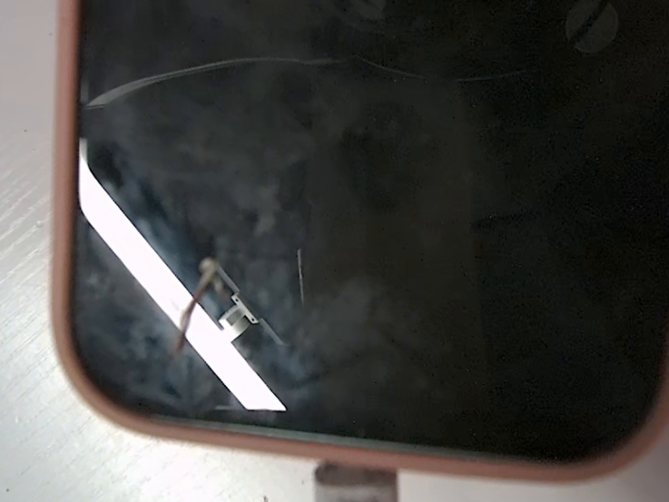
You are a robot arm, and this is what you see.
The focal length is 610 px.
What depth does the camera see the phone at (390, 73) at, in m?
0.066 metres
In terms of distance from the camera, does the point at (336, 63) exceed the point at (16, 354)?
No
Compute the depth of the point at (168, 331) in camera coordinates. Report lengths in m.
0.071 metres
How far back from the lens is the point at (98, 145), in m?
0.071 metres
